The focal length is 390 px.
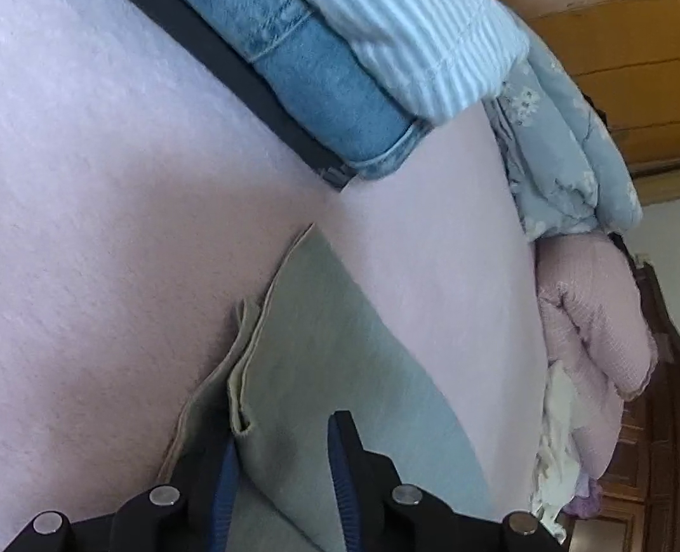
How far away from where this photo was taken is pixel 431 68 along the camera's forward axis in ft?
0.391

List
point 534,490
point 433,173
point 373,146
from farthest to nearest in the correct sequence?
point 534,490
point 433,173
point 373,146

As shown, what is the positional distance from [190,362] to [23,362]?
0.049 m

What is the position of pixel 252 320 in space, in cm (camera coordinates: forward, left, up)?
(12.6, 2.9, -1.5)

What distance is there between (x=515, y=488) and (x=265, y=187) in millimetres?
532

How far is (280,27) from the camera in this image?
0.108m

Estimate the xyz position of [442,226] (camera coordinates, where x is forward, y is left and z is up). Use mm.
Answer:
(299, -81, 40)

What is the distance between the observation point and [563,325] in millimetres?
741

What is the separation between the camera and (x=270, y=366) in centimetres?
12.8

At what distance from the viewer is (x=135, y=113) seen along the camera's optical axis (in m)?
0.103

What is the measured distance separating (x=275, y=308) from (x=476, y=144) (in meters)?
0.465

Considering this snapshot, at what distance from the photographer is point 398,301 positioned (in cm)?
21.6

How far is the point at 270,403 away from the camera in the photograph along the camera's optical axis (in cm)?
12.5

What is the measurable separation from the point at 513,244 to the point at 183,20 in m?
0.565

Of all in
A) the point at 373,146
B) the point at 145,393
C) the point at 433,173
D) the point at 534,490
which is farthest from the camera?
the point at 534,490

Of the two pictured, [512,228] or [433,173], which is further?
[512,228]

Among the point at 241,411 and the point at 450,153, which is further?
the point at 450,153

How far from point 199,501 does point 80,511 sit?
0.123 feet

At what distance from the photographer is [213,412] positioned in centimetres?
10.6

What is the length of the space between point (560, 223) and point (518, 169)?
7.08 inches

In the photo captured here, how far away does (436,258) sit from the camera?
0.275 metres

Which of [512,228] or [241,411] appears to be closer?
[241,411]

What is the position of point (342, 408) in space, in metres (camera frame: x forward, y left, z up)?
(0.155, -0.002, -0.054)
